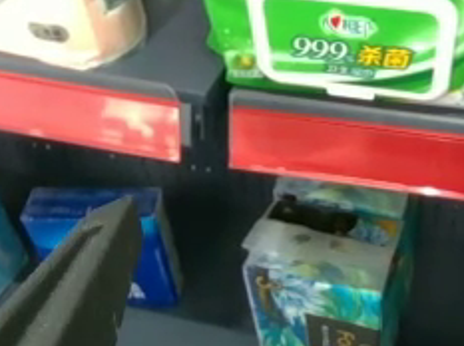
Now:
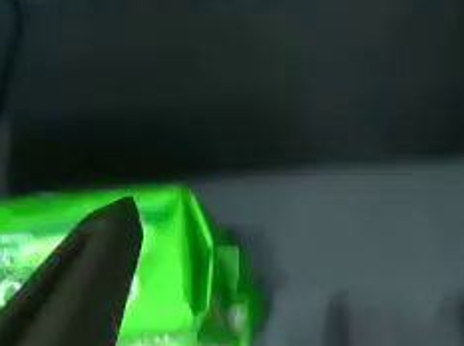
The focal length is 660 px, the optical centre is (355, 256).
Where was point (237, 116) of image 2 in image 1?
out of view
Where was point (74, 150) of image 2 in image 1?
out of view
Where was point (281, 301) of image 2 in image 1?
out of view
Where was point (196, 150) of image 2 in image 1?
hidden
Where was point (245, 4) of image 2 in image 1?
out of view
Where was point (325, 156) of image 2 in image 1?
out of view
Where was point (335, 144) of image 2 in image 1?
out of view
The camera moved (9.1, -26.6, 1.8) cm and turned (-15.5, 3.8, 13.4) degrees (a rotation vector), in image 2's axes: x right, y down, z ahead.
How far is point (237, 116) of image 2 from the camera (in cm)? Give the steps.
Match in image 1: out of view, so can't triangulate
Depth ≈ 42.9 cm
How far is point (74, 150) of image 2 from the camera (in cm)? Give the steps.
Match in image 1: out of view, so can't triangulate
Depth ≈ 42.8 cm
